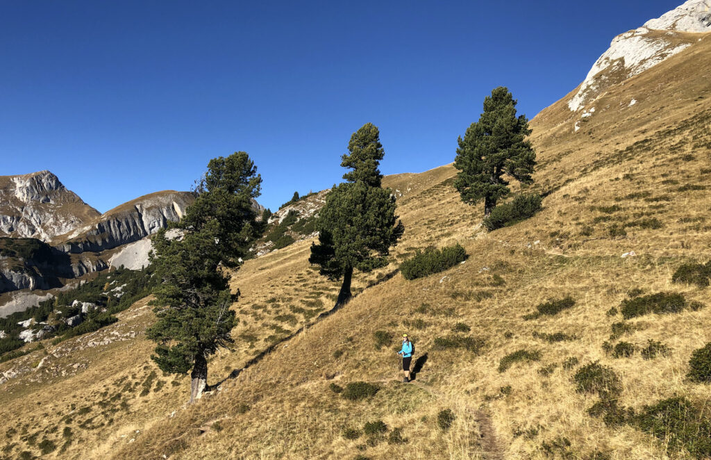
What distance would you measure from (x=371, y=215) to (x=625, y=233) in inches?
705

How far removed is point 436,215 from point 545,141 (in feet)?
146

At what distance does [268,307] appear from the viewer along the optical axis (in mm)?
35844

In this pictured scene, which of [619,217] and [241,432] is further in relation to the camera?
[619,217]

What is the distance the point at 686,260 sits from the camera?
14.7 metres

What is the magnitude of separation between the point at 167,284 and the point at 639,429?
23.6 metres

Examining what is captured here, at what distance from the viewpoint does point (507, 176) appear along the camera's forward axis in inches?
2589

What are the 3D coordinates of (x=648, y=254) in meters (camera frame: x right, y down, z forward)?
(16.34, 1.38, 16.61)

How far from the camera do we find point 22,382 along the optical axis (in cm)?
4053

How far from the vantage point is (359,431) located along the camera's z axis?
37.3 ft

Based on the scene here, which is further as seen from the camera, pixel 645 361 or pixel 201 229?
pixel 201 229

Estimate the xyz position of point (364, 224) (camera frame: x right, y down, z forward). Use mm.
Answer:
(780, -530, 26719)

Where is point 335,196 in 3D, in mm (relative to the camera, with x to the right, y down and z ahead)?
(-1912, -3253, 28734)

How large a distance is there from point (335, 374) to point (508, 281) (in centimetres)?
1283

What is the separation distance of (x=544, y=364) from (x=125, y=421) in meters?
30.0

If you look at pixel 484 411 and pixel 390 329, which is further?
pixel 390 329

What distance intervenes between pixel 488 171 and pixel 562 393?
28324 mm

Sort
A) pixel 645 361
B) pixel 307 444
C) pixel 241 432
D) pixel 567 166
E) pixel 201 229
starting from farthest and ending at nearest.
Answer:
pixel 567 166
pixel 201 229
pixel 241 432
pixel 307 444
pixel 645 361

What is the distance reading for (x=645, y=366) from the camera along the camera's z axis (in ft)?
29.9

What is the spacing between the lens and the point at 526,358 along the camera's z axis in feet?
40.2

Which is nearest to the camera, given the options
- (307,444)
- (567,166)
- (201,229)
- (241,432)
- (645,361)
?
(645,361)

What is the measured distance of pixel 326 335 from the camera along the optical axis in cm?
2169

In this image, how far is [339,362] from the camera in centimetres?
1750
